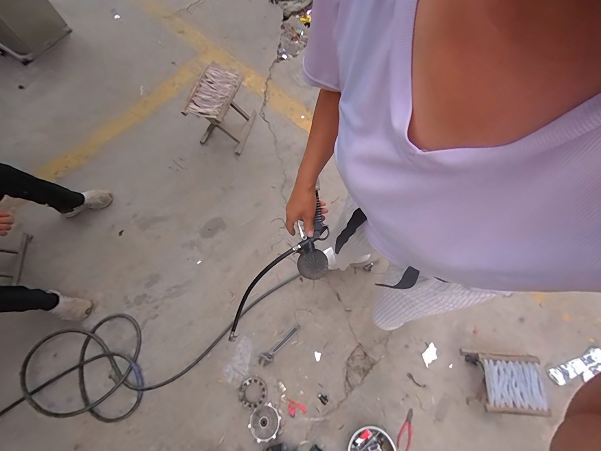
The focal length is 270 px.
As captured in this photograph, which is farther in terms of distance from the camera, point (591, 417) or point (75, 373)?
point (75, 373)

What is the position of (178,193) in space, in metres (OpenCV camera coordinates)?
(-0.663, -0.175, 1.479)

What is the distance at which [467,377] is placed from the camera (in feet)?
3.919

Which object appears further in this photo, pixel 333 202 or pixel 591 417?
pixel 333 202

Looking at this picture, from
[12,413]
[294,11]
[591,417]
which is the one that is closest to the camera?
[591,417]

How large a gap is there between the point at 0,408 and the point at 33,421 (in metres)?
0.155

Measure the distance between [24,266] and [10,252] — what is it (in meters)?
0.109

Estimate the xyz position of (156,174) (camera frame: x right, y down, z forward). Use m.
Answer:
(-0.808, -0.286, 1.533)

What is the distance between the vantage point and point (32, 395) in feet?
3.730

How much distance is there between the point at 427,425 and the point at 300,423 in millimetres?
534

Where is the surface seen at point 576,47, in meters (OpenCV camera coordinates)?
(0.126, -0.081, 0.125)

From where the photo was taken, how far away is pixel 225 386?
1.198m

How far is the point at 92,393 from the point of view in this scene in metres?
1.161

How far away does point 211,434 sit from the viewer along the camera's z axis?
1.136 m

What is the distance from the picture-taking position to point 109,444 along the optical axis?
1.115 metres

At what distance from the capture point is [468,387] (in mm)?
1176

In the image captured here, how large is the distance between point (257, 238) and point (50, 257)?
947mm

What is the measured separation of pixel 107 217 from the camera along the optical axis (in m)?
1.381

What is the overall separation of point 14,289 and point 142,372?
0.584 m

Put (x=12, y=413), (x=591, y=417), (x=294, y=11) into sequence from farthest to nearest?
(x=294, y=11), (x=12, y=413), (x=591, y=417)

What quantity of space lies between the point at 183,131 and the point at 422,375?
175.4cm

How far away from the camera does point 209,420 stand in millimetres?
1150
